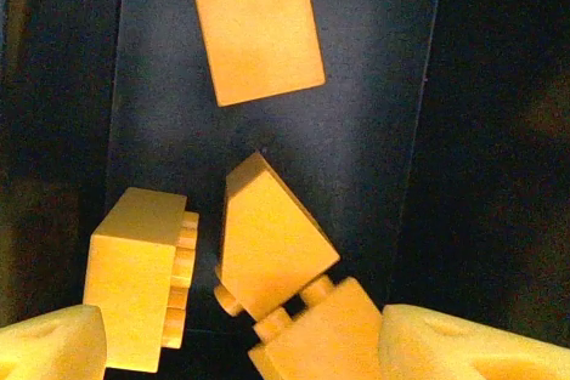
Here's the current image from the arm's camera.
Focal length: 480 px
With the camera turned upside down around its lens axis, which side of the thin yellow-orange lego located at 254,9 would the yellow lego located at 141,250 be on, left or right?
right

Excluding the object nearer the right edge of the view, which one remains, the yellow lego located at 141,250 or the thin yellow-orange lego located at 254,9?
the yellow lego

To drag a selection box from the center of the thin yellow-orange lego located at 254,9 to the center of the yellow lego located at 141,250 in top-origin pixel coordinates, would the y displacement be positive or negative?
positive

